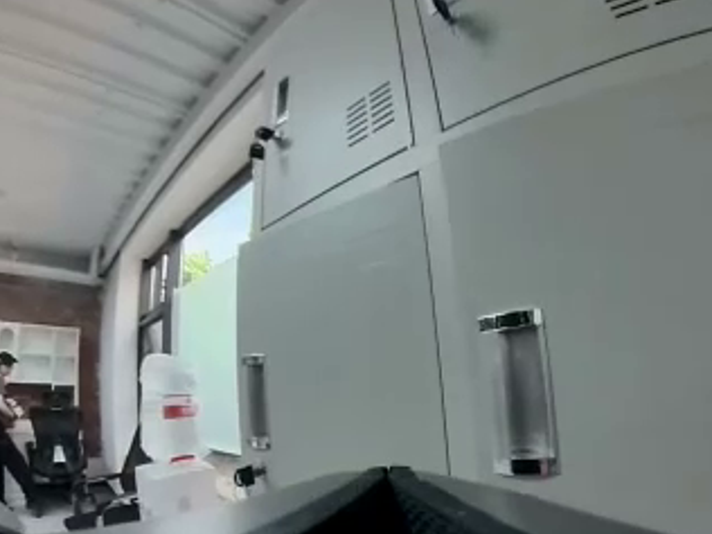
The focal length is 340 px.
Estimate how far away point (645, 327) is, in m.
0.178
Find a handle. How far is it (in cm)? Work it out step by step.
Position in the image: (512, 336)
Opposite edges: (495, 397), (551, 391)
Apparent size = √((551 − 495)² + (397 − 391)²) = 56 px
Physical size ≈ 3.8 cm
Depth = focal length × physical size / apparent size = 340 × 3.8 / 56 = 23.1 cm
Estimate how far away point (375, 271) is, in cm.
30.8
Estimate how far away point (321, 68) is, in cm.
42.5
